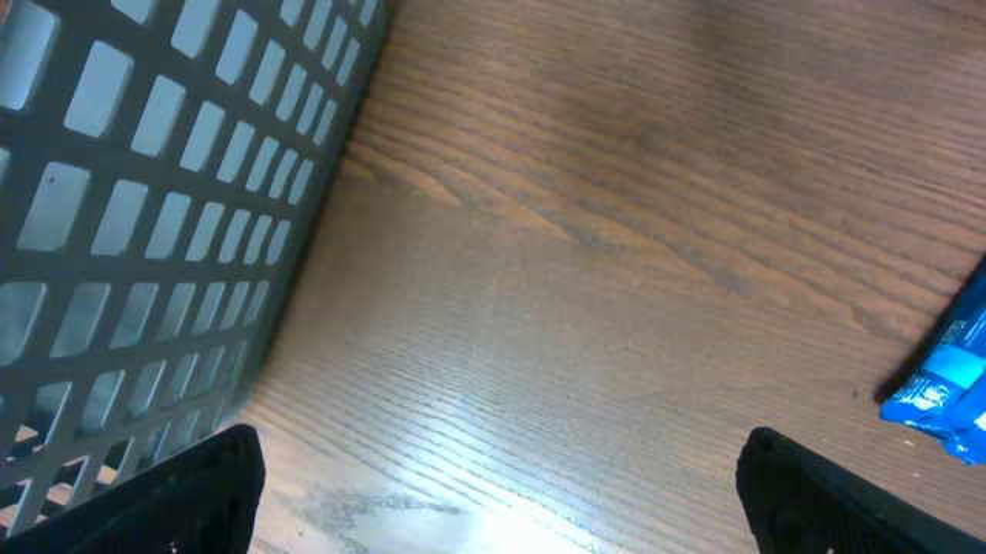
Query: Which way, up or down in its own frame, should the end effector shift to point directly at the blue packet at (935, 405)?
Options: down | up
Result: down
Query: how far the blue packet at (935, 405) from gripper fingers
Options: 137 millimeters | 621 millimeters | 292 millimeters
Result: 292 millimeters
